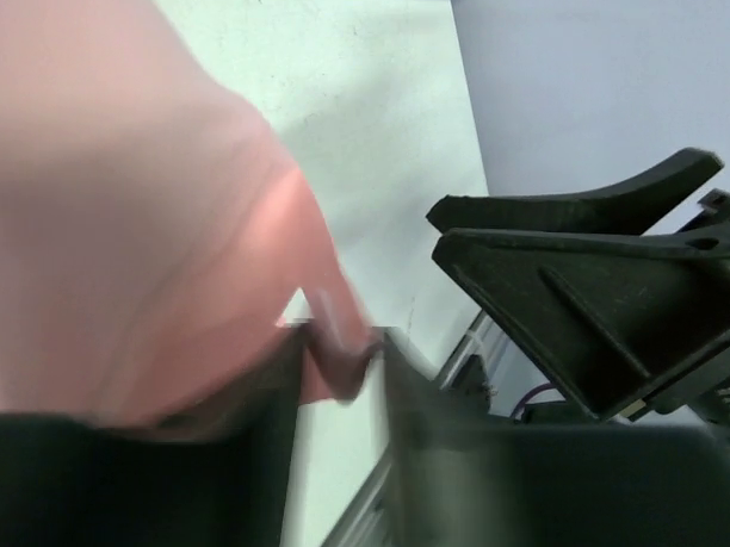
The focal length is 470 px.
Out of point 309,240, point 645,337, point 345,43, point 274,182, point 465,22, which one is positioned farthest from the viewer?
point 465,22

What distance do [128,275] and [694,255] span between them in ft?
0.682

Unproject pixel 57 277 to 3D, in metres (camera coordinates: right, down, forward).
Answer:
(-0.117, 0.001, 0.176)

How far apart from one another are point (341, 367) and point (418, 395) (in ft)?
0.137

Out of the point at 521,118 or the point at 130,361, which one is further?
the point at 521,118

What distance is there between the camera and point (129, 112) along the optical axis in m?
0.201

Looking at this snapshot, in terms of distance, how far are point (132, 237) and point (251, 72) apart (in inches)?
4.74

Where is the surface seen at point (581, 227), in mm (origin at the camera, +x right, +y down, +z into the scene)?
(95, -20, 204)

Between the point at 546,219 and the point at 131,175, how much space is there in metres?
0.181

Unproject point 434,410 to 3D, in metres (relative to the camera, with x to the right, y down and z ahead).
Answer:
(0.012, 0.023, 0.079)

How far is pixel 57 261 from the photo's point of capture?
17.6 cm

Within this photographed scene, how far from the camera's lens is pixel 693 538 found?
2.9cm

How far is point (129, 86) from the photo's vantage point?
20.2cm

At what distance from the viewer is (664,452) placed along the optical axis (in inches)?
1.26

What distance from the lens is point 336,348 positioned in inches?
5.02

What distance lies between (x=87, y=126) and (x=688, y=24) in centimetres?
50.5

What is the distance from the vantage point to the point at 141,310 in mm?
202

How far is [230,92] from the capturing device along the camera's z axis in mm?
248

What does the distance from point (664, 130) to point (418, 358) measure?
1.138ft

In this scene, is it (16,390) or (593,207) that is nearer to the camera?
(16,390)

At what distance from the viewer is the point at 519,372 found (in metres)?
0.608

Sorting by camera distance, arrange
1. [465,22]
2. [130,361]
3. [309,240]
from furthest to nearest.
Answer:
[465,22]
[309,240]
[130,361]

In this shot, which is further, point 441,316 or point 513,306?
point 441,316
